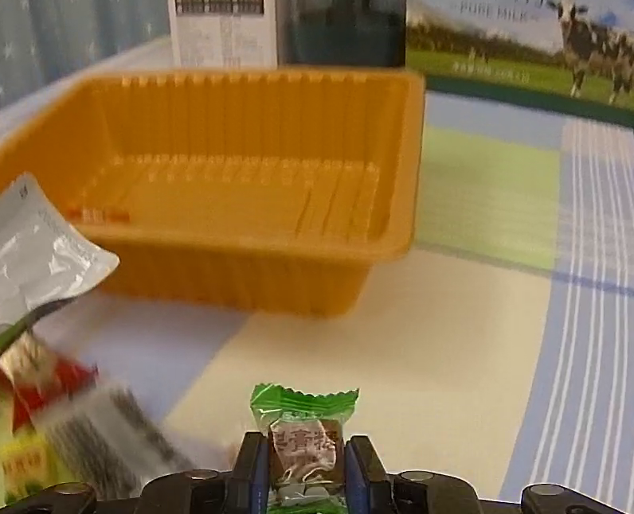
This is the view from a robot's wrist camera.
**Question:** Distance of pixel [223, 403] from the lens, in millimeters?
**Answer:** Its depth is about 263 mm.

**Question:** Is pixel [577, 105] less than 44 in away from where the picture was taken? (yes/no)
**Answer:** Yes

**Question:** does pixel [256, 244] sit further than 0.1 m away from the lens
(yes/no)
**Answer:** Yes

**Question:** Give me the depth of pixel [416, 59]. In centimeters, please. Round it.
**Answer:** It's roughly 56 cm from the lens.

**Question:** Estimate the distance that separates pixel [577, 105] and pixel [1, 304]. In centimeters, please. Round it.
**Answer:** Approximately 51 cm.

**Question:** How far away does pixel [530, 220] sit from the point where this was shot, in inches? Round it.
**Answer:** It's about 15 in away.

